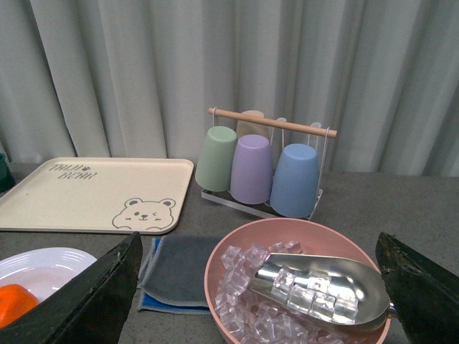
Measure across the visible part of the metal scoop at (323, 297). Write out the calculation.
Actual size ≈ 8.0 cm
Endpoints: (312, 322), (342, 258)
Size in the image = √((342 - 312)² + (322 - 258)²) = 71 px
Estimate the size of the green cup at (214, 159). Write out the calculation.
Actual size ≈ 12.2 cm
Endpoints: (210, 191), (220, 126)
Size in the image = √((220 - 210)² + (191 - 126)²) = 66 px
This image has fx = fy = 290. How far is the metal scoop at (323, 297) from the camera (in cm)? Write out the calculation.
Depth = focal length × actual size / size in the image = 290 × 8.0 / 71 = 32.7 cm
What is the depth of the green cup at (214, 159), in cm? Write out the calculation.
Depth = focal length × actual size / size in the image = 290 × 12.2 / 66 = 53.6 cm
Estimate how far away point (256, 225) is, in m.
0.395
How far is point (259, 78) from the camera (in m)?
0.628
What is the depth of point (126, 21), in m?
0.547
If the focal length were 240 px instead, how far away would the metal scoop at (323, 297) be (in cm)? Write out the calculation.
Depth = focal length × actual size / size in the image = 240 × 8.0 / 71 = 27.0 cm
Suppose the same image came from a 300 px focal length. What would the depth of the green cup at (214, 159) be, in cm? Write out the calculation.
Depth = focal length × actual size / size in the image = 300 × 12.2 / 66 = 55.5 cm
